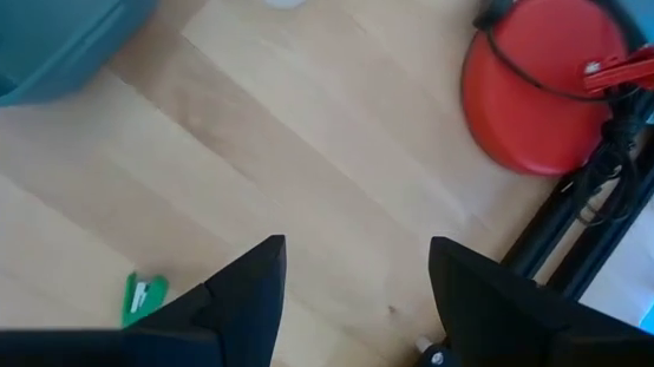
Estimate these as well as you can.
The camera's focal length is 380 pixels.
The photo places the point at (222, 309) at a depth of 2.5 inches.
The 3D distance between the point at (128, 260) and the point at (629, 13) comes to 17.6 inches.
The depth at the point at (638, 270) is 14.9 inches.
